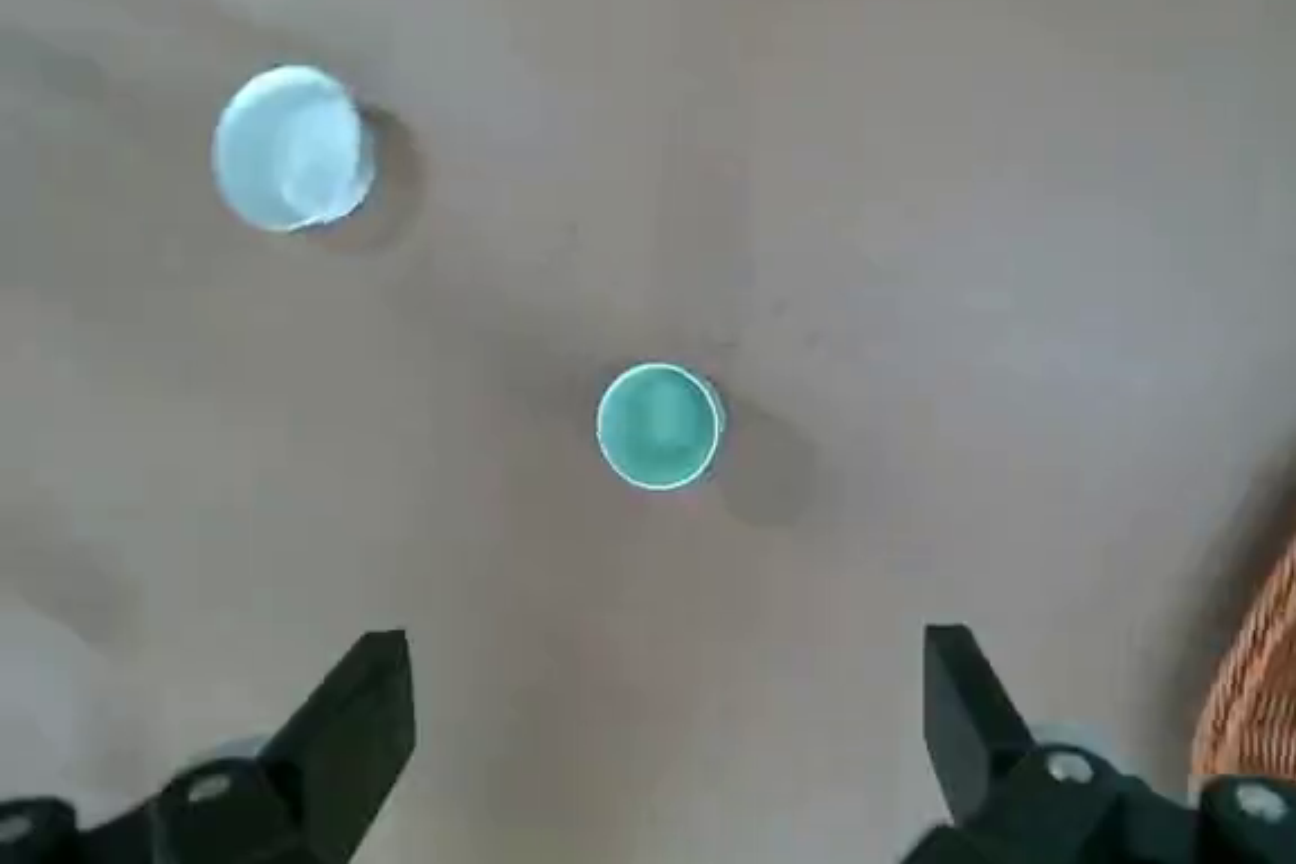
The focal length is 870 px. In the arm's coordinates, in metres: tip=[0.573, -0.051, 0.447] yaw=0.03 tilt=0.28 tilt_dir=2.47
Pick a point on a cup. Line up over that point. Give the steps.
Cup: pixel (658, 424)
Going straight down, the gripper lands at: (855, 448)
Error right in the picture: about -0.133 m
Error up in the picture: about 0.017 m
Picture right, in the arm's axes = (cos(yaw), sin(yaw)) = (cos(0.03), sin(0.03)) = (1.000, 0.030)
Picture up, in the arm's axes = (-sin(yaw), cos(yaw)) = (-0.030, 1.000)
Move = error right * picture right + error up * picture up = -0.133 * (1.000, 0.030) + 0.017 * (-0.030, 1.000) = (-0.134, 0.013) m
New position = tip + move = (0.573, -0.051) + (-0.134, 0.013) = (0.439, -0.038) m
Distance to move = sqrt((-0.134)^2 + 0.013^2) = 0.135 m
Already lined up (within 0.02 m)? 0.135 >= 0.02, so no
